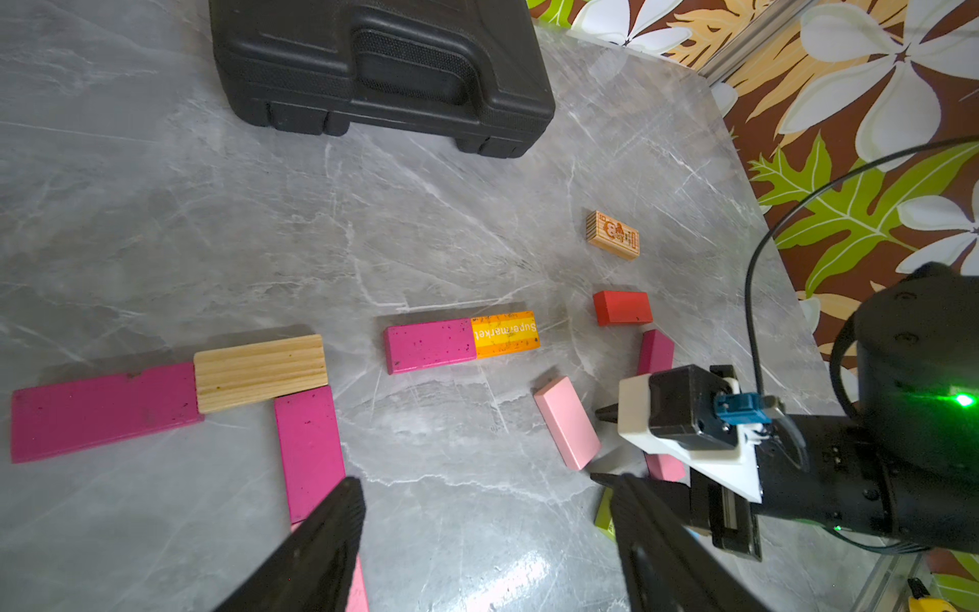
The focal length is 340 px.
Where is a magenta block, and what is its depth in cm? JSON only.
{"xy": [86, 424], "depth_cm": 15.1}
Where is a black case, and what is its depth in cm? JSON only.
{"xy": [436, 67], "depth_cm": 25.7}
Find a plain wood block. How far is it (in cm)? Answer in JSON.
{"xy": [253, 373], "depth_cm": 18.3}
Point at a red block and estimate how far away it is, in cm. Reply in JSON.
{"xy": [620, 307], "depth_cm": 32.6}
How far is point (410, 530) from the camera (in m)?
0.210
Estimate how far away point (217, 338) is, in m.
0.192
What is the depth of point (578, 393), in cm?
29.4
